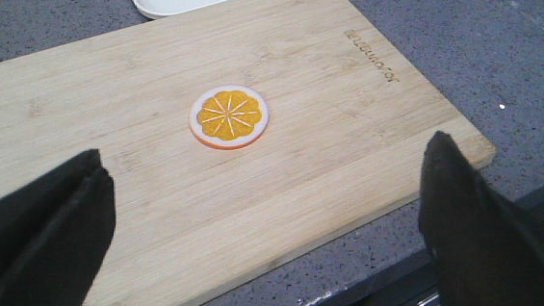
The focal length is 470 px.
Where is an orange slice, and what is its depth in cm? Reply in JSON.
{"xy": [227, 117], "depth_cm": 34.0}
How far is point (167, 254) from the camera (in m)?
0.274
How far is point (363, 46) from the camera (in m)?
0.399
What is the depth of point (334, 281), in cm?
27.8
